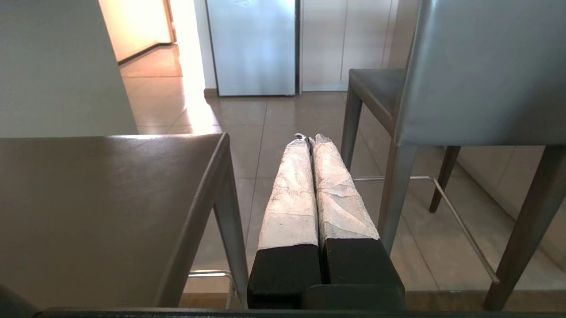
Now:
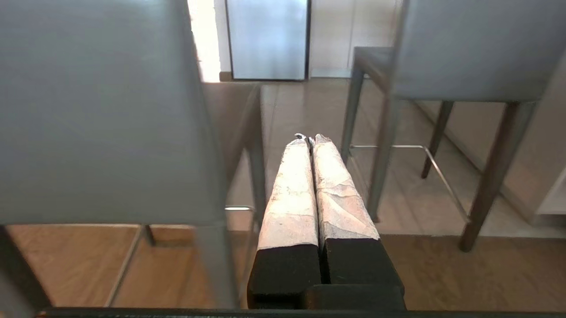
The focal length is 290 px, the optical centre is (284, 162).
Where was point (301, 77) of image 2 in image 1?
[292, 92]
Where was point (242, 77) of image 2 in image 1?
[228, 94]
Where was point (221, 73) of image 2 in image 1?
[206, 91]
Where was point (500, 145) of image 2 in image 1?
[540, 194]
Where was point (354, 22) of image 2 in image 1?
[346, 32]
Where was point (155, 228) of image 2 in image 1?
hidden
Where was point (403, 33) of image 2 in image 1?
[417, 63]
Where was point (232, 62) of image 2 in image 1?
[217, 78]
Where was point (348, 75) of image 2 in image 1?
[343, 89]
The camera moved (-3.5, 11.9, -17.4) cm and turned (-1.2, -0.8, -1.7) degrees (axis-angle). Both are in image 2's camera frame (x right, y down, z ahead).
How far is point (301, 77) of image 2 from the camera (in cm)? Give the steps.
Same point in image 1: (292, 92)
Lens distortion: small
Corrected for the turn = (292, 92) rotated by (1.2, 0.8, 1.7) degrees = (298, 86)
Shift in y = 86 - 77 = 9 px, too small to triangulate
Depth by eye: about 247.2 cm
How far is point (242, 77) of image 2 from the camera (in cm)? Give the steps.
Same point in image 1: (228, 94)
Lens distortion: small
Corrected for the turn = (228, 94) rotated by (1.2, 0.8, 1.7) degrees = (234, 86)
Shift in y = 86 - 77 = 9 px, too small to triangulate
Depth by eye: about 253.1 cm
